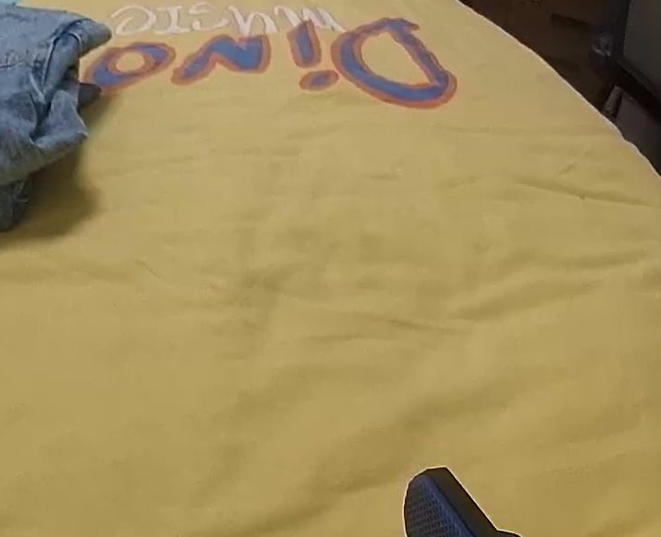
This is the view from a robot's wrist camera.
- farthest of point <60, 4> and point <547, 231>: Point <60, 4>.
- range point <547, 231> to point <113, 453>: 32 centimeters.
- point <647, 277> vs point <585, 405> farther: Point <647, 277>.
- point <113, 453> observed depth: 22 centimeters.
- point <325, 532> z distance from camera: 22 centimeters.
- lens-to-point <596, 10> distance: 165 centimeters.
